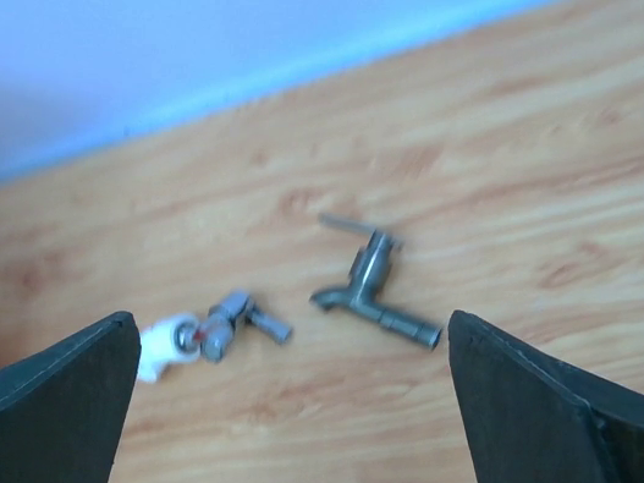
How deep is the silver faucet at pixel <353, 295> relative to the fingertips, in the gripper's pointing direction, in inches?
6.5in

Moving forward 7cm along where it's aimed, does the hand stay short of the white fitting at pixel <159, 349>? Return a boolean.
true

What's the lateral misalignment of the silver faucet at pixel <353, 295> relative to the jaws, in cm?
5.3cm right

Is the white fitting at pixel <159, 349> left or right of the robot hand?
left

